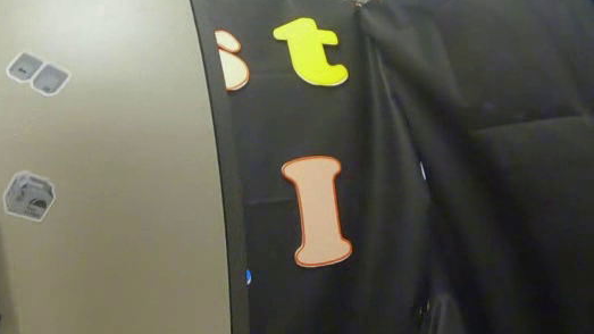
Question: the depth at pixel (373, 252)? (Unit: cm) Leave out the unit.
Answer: 97.7

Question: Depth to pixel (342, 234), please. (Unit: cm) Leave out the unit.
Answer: 94.9

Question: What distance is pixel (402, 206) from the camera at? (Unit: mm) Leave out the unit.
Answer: 996

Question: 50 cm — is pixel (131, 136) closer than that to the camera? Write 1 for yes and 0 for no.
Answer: 1

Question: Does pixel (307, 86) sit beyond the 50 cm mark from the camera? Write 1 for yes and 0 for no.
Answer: 1

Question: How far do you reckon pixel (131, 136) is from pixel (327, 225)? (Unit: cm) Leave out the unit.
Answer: 73.1

